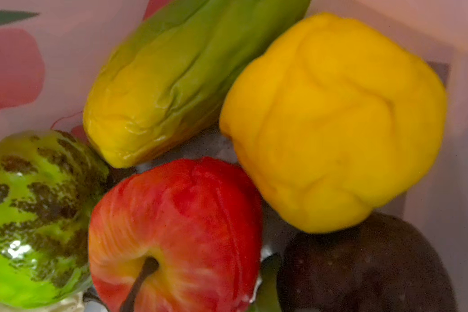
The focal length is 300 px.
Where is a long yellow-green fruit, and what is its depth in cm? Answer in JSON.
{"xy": [168, 75], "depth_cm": 12.2}
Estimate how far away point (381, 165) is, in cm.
8.9
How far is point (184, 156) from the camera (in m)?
0.17
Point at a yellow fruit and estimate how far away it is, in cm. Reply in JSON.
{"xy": [333, 114], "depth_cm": 9.1}
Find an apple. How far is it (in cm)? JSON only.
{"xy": [177, 223], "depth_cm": 10.3}
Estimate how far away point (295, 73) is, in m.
0.10
